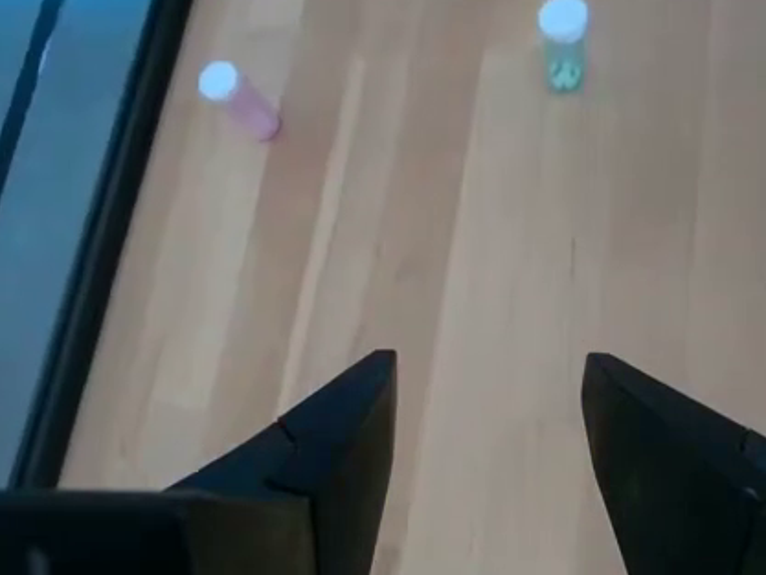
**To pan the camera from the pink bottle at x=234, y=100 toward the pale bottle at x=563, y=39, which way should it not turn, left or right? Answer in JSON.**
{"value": "left"}

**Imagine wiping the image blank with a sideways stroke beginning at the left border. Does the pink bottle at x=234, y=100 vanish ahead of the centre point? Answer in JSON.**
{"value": "yes"}

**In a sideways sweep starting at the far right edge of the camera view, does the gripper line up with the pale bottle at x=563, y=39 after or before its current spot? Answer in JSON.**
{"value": "before"}

